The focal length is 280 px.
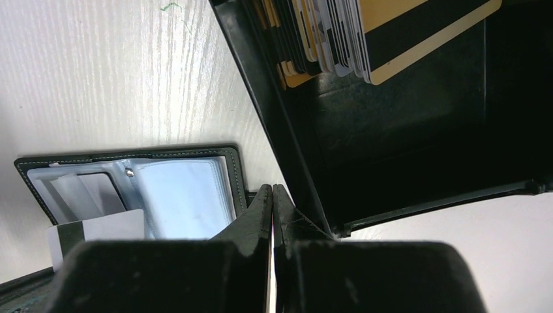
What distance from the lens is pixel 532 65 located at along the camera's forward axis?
0.14 m

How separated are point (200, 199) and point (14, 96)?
0.13 meters

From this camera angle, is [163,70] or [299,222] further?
[163,70]

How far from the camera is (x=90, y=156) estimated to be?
19.2 cm

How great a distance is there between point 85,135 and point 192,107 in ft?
0.25

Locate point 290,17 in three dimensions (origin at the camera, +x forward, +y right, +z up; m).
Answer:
(0.099, 0.005, 0.049)

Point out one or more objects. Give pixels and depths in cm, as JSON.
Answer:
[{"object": "whitish card", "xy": [98, 229], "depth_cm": 18.7}]

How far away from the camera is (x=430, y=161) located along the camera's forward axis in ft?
0.56

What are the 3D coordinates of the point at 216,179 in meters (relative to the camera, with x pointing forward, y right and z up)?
(0.187, -0.039, -0.015)

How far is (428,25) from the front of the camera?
0.10m

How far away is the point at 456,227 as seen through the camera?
21.7 centimetres

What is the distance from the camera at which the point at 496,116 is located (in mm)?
162

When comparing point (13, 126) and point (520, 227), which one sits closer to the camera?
point (13, 126)

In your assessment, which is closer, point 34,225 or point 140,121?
point 140,121

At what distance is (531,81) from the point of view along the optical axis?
139mm

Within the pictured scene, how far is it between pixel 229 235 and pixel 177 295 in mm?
52

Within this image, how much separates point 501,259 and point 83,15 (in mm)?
343

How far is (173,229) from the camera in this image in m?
0.22
